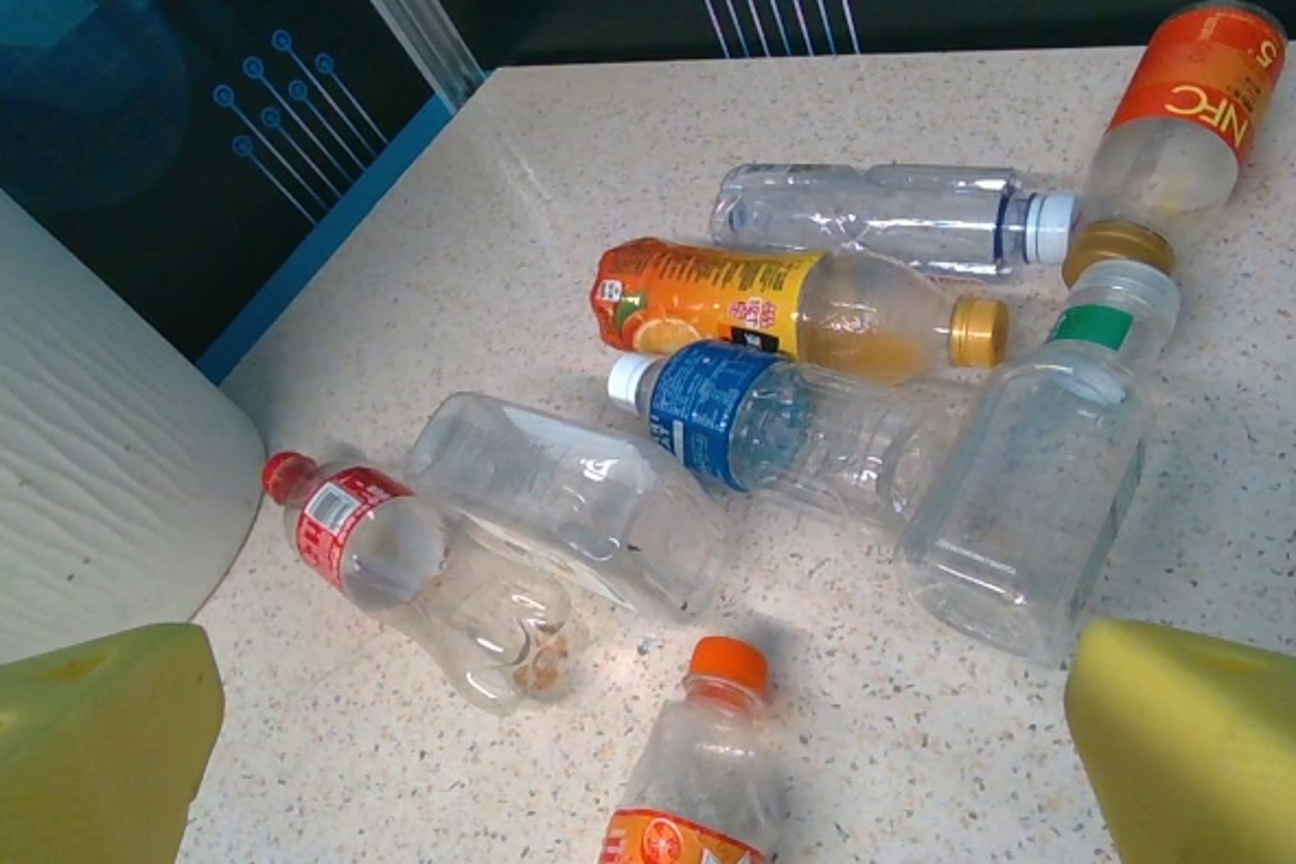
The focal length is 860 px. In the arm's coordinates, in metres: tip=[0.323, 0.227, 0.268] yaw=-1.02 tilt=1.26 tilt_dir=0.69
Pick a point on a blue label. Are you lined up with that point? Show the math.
Blue label: at (703, 383)
Spot straight below the gripper: below the image
Gap right in the image: about -0.048 m
Gap up in the image: about 0.211 m
Image right, in the arm's axes = (cos(yaw), sin(yaw)) = (cos(-1.02), sin(-1.02)) = (0.523, -0.852)
Image up, in the arm's axes = (-sin(yaw), cos(yaw)) = (0.852, 0.523)
Move = gap right * image right + gap up * image up = -0.048 * (0.523, -0.852) + 0.211 * (0.852, 0.523) = (0.155, 0.151) m
New position = tip + move = (0.323, 0.227) + (0.155, 0.151) = (0.478, 0.378) m
Distance to move = sqrt(0.155^2 + 0.151^2) = 0.216 m
Lined up (within 0.02 m)? 0.216 >= 0.02, so no
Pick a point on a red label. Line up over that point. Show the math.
Red label: at (353, 491)
Spot straight below the gripper: below the image
Gap right in the image: about -0.238 m
Gap up in the image: about 0.211 m
Image right, in the arm's axes = (cos(yaw), sin(yaw)) = (cos(-1.02), sin(-1.02)) = (0.523, -0.852)
Image up, in the arm's axes = (-sin(yaw), cos(yaw)) = (0.852, 0.523)
Move = gap right * image right + gap up * image up = -0.238 * (0.523, -0.852) + 0.211 * (0.852, 0.523) = (0.055, 0.313) m
New position = tip + move = (0.323, 0.227) + (0.055, 0.313) = (0.378, 0.540) m
Distance to move = sqrt(0.055^2 + 0.313^2) = 0.318 m
Lined up already (within 0.02 m)? 0.318 >= 0.02, so no
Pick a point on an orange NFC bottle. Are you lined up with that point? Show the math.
Orange NFC bottle: at (1189, 114)
Spot straight below the gripper: below the image
Gap right in the image: about 0.179 m
Gap up in the image: about 0.286 m
Image right, in the arm's axes = (cos(yaw), sin(yaw)) = (cos(-1.02), sin(-1.02)) = (0.523, -0.852)
Image up, in the arm's axes = (-sin(yaw), cos(yaw)) = (0.852, 0.523)
Move = gap right * image right + gap up * image up = 0.179 * (0.523, -0.852) + 0.286 * (0.852, 0.523) = (0.337, -0.003) m
New position = tip + move = (0.323, 0.227) + (0.337, -0.003) = (0.660, 0.224) m
Distance to move = sqrt(0.337^2 + (-0.003)^2) = 0.337 m
Lined up (within 0.02 m)? 0.337 >= 0.02, so no
